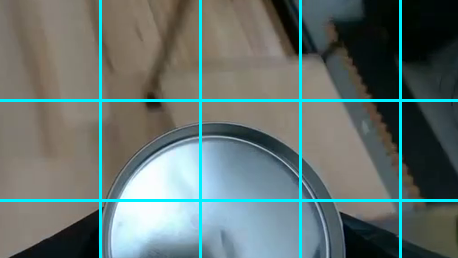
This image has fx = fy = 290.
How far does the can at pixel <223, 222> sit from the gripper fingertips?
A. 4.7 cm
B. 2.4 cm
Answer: B
